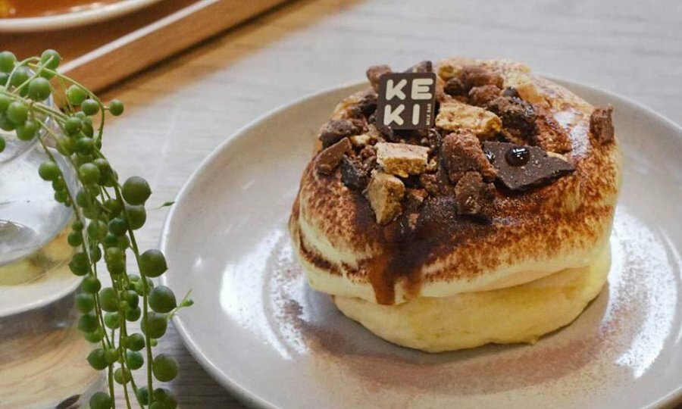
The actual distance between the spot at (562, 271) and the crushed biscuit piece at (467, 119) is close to 6.7 cm.
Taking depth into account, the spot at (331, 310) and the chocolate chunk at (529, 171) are 9.5 cm apart.
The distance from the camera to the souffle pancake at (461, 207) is 46.0 cm.
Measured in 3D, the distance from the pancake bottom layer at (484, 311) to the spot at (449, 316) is 1.3 cm.
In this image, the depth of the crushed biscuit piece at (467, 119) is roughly 49.3 cm.
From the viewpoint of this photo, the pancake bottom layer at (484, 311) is 47.4 cm away.
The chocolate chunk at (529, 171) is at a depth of 47.1 cm.
